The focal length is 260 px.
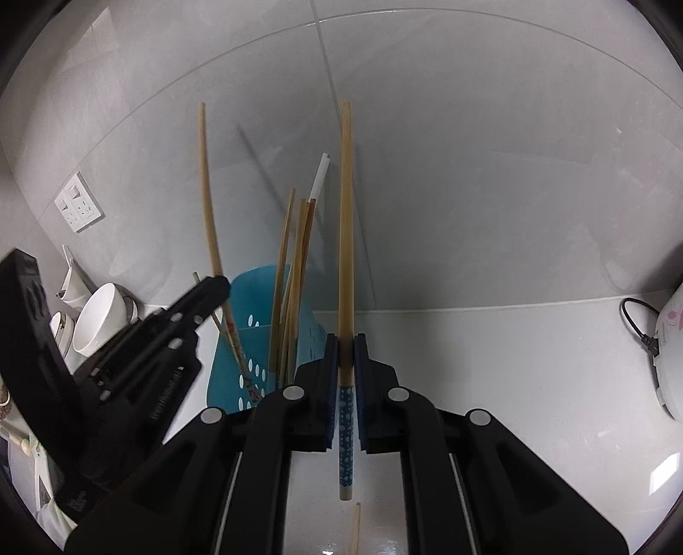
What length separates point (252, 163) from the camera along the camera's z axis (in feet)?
0.689

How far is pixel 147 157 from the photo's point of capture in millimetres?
200

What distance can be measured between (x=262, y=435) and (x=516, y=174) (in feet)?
0.813

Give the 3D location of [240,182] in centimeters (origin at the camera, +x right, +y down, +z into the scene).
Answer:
(-10.3, -9.3, 22.6)

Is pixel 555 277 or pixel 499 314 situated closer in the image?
pixel 555 277

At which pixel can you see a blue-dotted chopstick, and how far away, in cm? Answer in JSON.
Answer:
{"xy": [346, 235], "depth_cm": 13.4}

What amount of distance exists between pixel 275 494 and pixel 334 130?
0.704 feet

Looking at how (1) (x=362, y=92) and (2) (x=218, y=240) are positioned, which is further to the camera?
(2) (x=218, y=240)

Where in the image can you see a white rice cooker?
(670,354)

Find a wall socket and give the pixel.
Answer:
(79,207)

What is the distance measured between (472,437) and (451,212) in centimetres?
20.8

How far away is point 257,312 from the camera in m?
0.288

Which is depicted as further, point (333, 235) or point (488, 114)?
point (333, 235)

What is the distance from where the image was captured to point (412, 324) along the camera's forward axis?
0.341 meters

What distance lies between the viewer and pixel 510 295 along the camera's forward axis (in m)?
0.304

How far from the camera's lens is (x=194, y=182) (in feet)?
0.749

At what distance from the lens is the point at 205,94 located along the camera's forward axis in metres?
0.156

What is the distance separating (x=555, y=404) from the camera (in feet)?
0.717

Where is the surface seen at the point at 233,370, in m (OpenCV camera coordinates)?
(-0.110, 0.089, 0.227)

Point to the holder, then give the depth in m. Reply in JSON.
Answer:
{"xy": [252, 308], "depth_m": 0.283}

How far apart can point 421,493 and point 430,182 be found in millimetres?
216
